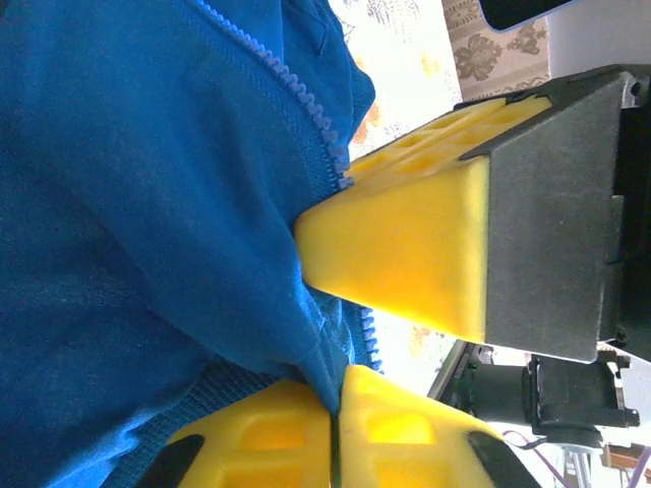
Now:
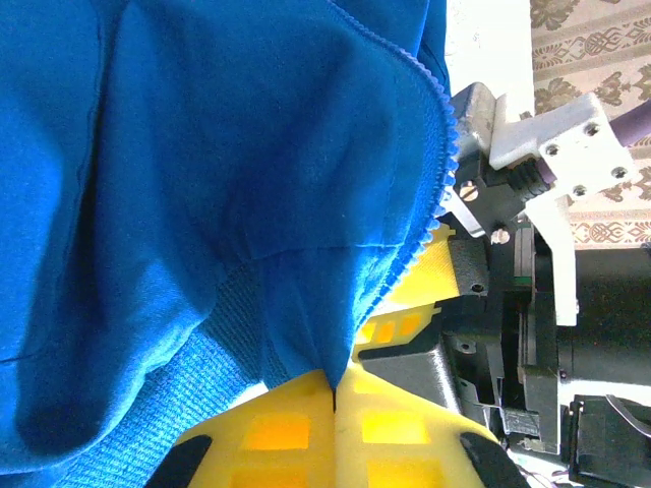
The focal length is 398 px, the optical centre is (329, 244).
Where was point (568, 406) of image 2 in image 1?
[526, 366]
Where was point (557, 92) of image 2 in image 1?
[477, 48]
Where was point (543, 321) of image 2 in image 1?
moved
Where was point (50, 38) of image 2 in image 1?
out of view
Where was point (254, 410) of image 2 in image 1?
on the gripper
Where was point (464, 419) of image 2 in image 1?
on the gripper
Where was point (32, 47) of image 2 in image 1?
out of view
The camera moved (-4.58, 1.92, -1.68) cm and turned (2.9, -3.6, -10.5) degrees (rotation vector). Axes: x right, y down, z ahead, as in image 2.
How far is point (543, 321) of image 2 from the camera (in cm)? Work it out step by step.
In image 1: it moved, so can't triangulate
Depth by eye ≈ 13.4 cm
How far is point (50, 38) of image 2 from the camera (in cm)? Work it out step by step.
In image 1: out of view, so can't triangulate
Depth by eye ≈ 10.1 cm
